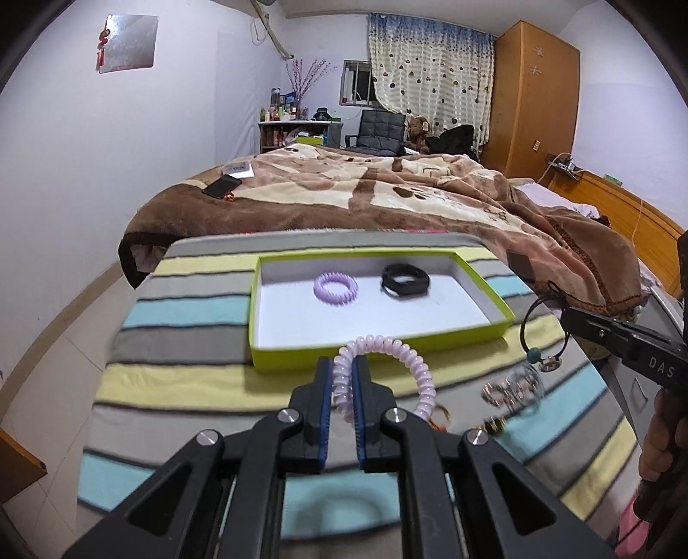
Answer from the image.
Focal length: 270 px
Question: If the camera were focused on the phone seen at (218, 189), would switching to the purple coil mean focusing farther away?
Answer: no

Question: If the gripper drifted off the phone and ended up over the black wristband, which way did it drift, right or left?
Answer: right

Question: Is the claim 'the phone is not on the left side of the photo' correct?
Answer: no

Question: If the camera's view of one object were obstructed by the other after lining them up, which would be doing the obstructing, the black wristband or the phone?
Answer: the black wristband

